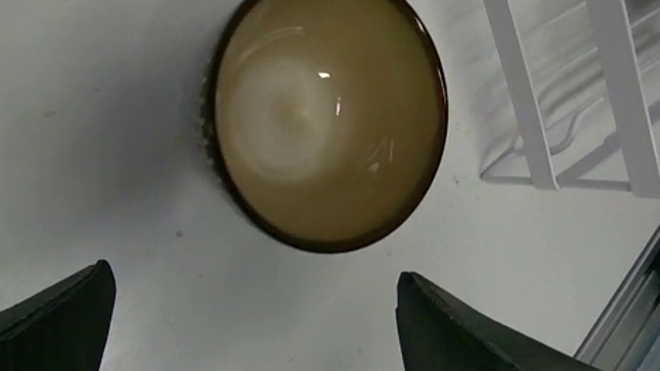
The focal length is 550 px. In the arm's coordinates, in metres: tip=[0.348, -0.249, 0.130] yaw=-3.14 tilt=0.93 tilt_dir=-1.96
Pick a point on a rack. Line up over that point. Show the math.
Rack: pixel (621, 51)
Going straight down, the gripper lands at: (153, 246)
Error right in the image: about 0.169 m
Error up in the image: about 0.084 m
Image right, in the arm's axes = (cos(yaw), sin(yaw)) = (cos(-3.14), sin(-3.14)) = (-1.000, -0.002)
Image up, in the arm's axes = (-sin(yaw), cos(yaw)) = (0.002, -1.000)
Move = error right * image right + error up * image up = 0.169 * (-1.000, -0.002) + 0.084 * (0.002, -1.000) = (-0.169, -0.084) m
New position = tip + move = (0.348, -0.249) + (-0.169, -0.084) = (0.179, -0.333) m
Length of the move = sqrt((-0.169)^2 + (-0.084)^2) = 0.189 m
Lined up before moving (within 0.02 m)? 0.189 >= 0.02, so no
